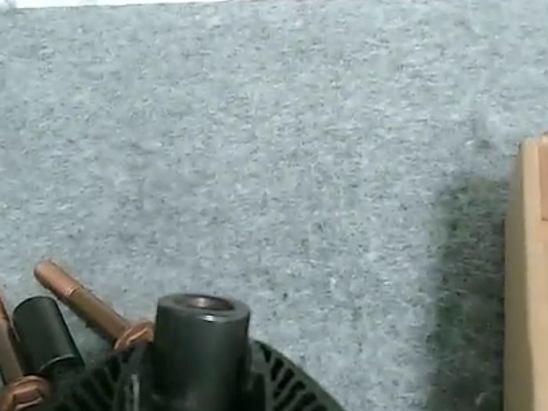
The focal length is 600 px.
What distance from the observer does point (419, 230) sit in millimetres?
259

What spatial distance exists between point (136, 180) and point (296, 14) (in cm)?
17.3

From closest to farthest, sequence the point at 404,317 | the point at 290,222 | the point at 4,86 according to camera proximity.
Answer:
1. the point at 404,317
2. the point at 290,222
3. the point at 4,86

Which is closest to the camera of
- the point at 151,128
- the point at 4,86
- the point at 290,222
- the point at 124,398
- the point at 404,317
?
the point at 124,398

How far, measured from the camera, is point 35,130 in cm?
32.8

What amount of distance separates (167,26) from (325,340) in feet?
0.857

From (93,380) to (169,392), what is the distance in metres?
0.016

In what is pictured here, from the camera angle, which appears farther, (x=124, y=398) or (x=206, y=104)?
(x=206, y=104)

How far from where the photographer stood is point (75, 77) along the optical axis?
1.199 ft

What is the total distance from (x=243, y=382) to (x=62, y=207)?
0.633 ft

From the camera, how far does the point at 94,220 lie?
27.4 centimetres

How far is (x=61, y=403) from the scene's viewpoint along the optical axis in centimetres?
9.4

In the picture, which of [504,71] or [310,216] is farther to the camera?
[504,71]

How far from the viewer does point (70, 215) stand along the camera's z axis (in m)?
0.278

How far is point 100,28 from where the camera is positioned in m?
0.405

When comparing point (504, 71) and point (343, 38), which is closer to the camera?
point (504, 71)

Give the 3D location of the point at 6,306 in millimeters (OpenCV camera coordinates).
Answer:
(-110, 41, 240)

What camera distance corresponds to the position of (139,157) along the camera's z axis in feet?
1.001

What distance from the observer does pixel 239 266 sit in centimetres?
25.0

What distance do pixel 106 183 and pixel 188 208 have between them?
0.047 meters

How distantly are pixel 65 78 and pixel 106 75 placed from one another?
0.085 ft

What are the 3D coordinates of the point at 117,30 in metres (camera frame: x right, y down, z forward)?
(-0.103, -0.116, 0.402)

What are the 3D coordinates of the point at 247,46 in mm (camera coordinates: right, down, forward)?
(-16, -97, 376)
